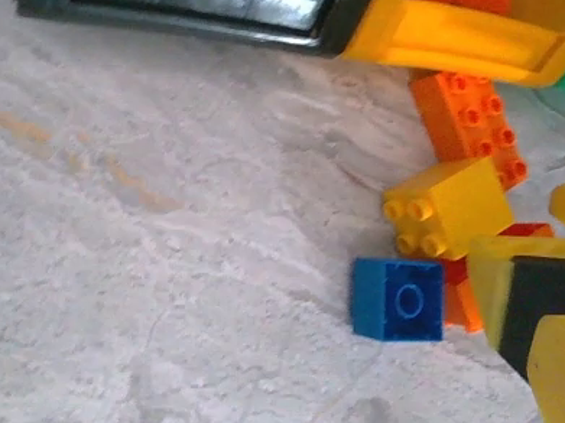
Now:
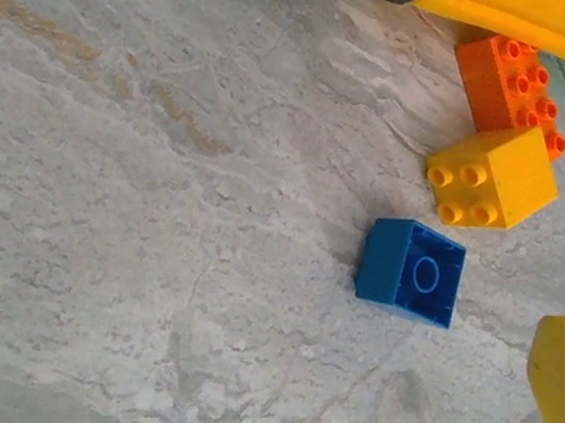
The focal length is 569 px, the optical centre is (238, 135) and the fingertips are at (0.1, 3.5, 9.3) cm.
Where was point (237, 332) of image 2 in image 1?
[195, 371]
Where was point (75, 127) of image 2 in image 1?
[33, 201]
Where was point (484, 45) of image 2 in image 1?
[432, 81]
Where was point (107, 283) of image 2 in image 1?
[69, 334]
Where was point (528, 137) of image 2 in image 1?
[474, 169]
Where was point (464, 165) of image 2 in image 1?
[411, 201]
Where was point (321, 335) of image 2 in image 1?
[280, 369]
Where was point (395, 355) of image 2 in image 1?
[360, 384]
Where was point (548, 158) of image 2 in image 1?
[501, 185]
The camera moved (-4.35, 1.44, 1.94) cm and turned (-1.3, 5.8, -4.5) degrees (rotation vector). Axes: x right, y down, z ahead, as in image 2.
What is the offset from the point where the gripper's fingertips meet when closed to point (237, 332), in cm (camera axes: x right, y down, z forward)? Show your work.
Same point in image 1: (195, 371)
Lens distortion: small
Without the rotation = (195, 371) rotated by (1.3, -5.8, 4.5) degrees = (119, 353)
Parallax in x = 119 - 237 = -118 px
Pixels from centre = 119 - 238 = -119 px
Depth = (focal length · move right - pixels from centre · move ahead) / parallax = (569 · (-4.35) - (-119) · 1.94) / (-118) = (-2475.15 - (-230.86)) / (-118) = -2244.29 / (-118) = 19.0 cm
Right of the camera = (x - centre x) · depth / focal length = (237 - 238) · 19.0 / 569 = 0.0 cm
Down from the camera = (y - centre y) · depth / focal length = (332 - 135) · 19.0 / 569 = 6.6 cm
From the fingertips = (right, down, depth) - fingertips = (0.0, 6.6, 19.0) - (0.1, 3.5, 9.3) = (-0.1, 3.1, 9.7) cm
Would closing now pinch that exact spot? no
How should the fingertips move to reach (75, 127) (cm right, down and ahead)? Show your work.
Same point in image 1: (33, 201)
Lens distortion: small
Without the rotation = (33, 201) rotated by (1.3, -5.8, 4.5) degrees = (-39, 171)
Parallax in x = -39 - 75 = -114 px
Pixels from centre = -39 - 238 = -277 px
Depth = (focal length · move right - pixels from centre · move ahead) / parallax = (569 · (-4.35) - (-277) · 1.94) / (-114) = (-2475.15 - (-537.38)) / (-114) = -1937.77 / (-114) = 17.0 cm
Right of the camera = (x - centre x) · depth / focal length = (75 - 238) · 17.0 / 569 = -4.9 cm
Down from the camera = (y - centre y) · depth / focal length = (127 - 135) · 17.0 / 569 = -0.2 cm
From the fingertips = (right, down, depth) - fingertips = (-4.9, -0.2, 17.0) - (0.1, 3.5, 9.3) = (-5.0, -3.7, 7.7) cm
Would closing now pinch that exact spot? no
